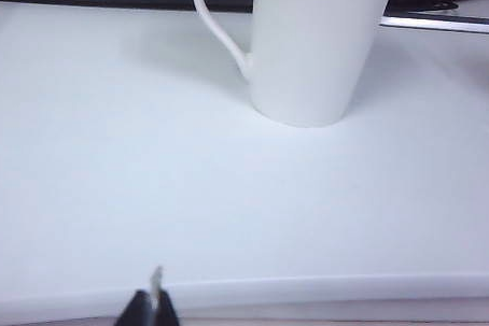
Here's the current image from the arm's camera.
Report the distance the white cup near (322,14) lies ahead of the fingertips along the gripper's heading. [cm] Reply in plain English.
Along where the gripper points, the separation between its tips and the white cup near (322,14) is 20.5 cm.
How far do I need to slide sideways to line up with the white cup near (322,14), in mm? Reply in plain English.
Taken left-right from the claw, the white cup near (322,14) is located 75 mm right.
